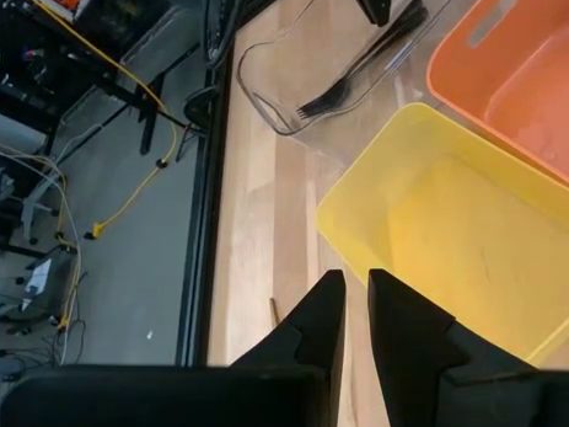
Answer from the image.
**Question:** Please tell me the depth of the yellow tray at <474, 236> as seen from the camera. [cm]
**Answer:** 29.7

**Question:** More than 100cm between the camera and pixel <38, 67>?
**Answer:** yes

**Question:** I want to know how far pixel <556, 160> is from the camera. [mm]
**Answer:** 273

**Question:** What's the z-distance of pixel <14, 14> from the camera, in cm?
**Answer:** 200.5

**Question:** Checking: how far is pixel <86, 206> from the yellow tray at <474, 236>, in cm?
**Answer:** 354.1

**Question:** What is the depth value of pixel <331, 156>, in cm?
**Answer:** 43.5

